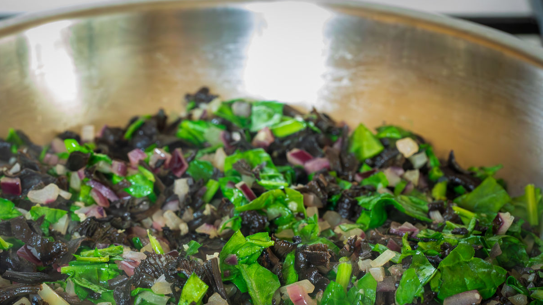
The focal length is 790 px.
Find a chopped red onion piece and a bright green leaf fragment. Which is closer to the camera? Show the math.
Chopped red onion piece: pixel (461, 300), depth ≈ 29.4 cm
Bright green leaf fragment: pixel (385, 200), depth ≈ 34.2 cm
Depths: 29.4 < 34.2
Answer: chopped red onion piece
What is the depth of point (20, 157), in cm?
36.8
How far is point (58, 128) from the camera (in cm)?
40.4
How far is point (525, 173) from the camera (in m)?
0.36
